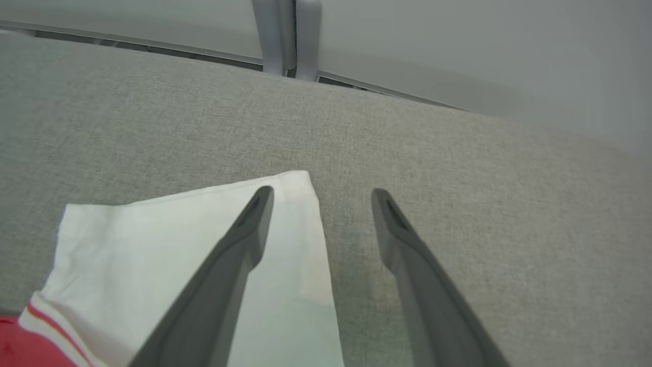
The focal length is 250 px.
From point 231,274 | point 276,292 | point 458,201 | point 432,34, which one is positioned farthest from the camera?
point 432,34

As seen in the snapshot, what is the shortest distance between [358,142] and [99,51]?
20.7 centimetres

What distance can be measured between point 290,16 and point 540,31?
1.206 ft

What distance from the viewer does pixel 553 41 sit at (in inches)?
13.21

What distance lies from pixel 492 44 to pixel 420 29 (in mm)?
111

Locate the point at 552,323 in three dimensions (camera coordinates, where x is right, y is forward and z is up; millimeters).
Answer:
(129, 133, -81)

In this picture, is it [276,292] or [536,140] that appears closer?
[276,292]

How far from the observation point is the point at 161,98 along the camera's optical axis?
16.5 cm

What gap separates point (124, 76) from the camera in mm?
171

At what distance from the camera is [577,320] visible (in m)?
0.13

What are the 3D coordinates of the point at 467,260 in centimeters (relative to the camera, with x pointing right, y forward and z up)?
(8.1, 14.0, -4.5)

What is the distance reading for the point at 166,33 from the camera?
45.7 cm

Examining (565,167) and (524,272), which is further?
(565,167)

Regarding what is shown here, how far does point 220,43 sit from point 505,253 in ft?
1.74

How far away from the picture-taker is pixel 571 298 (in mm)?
138

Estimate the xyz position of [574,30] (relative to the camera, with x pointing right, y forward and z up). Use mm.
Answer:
(339, 314, 205)

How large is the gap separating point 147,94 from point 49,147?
0.07 metres

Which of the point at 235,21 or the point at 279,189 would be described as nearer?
the point at 279,189

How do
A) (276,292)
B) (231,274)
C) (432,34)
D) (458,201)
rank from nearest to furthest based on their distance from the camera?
(231,274)
(276,292)
(458,201)
(432,34)

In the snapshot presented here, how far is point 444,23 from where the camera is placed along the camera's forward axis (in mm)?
351

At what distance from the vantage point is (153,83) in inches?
6.71

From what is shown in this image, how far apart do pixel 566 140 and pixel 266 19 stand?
16.04 inches

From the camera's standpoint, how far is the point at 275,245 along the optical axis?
13.3 cm
